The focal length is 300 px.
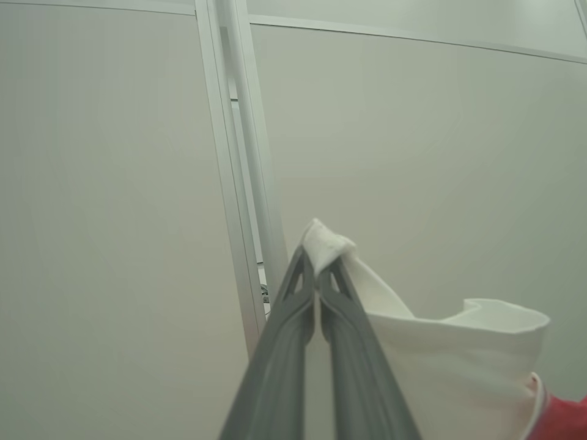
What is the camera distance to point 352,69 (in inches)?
20.29

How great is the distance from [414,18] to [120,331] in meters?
0.703

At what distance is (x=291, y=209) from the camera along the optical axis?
450 mm

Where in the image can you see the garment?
(466, 367)

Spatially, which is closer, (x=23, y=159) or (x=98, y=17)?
(x=23, y=159)

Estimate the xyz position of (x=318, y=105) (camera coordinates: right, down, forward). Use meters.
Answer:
(0.042, -0.184, 0.489)

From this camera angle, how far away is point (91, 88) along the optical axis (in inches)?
15.63

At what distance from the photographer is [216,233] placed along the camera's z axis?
0.410 metres

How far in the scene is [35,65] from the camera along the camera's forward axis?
14.98 inches

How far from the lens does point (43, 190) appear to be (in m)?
0.355

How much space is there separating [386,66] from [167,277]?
0.499 m

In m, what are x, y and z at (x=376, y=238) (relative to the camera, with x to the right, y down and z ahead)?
(0.139, 0.031, 0.485)

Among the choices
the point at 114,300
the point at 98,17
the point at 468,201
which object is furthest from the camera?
the point at 468,201

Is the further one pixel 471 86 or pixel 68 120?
pixel 471 86

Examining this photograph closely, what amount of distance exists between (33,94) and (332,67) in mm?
410

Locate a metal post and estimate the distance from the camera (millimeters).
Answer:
(260, 183), 443 millimeters

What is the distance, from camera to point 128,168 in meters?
0.391

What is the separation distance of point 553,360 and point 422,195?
452 millimetres

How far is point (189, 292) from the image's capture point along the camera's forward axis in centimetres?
38.2
